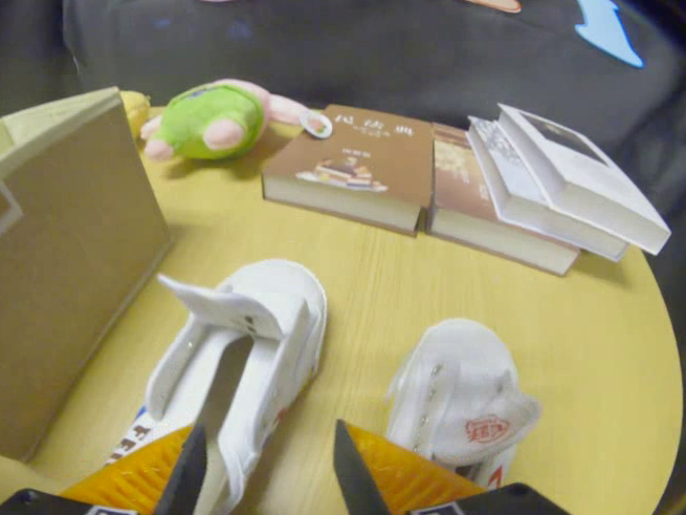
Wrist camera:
camera distance: pixel 314,120 less than pixel 186,60? Return a boolean.
true
Less than 60 cm between the lens and pixel 172,127? Return a boolean.
true
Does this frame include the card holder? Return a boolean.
false
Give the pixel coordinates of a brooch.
I'd need a view that shows the brooch, and this one doesn't.
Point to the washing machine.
No washing machine in view, so I can't say.
The tan storage box near 2,290 is less than 9 cm from camera, true? Return a boolean.
false
